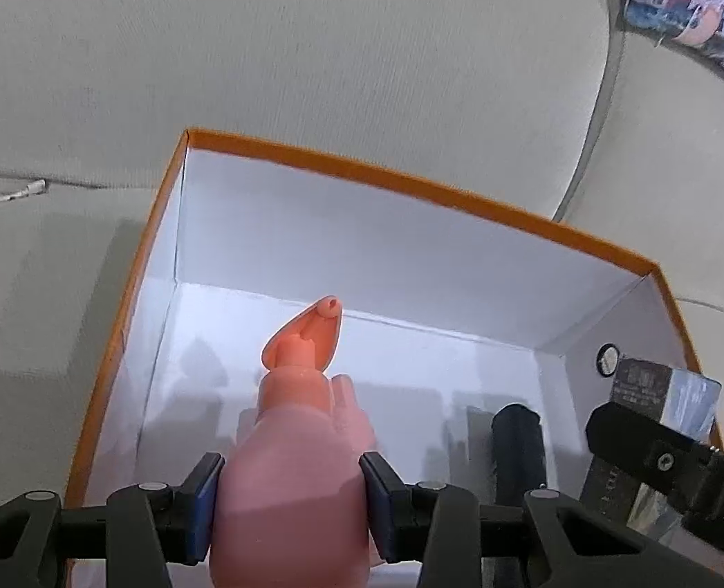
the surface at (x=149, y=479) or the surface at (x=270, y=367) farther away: The surface at (x=149, y=479).
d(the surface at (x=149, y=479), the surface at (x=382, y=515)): 166 millimetres.
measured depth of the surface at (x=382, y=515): 108 millimetres.
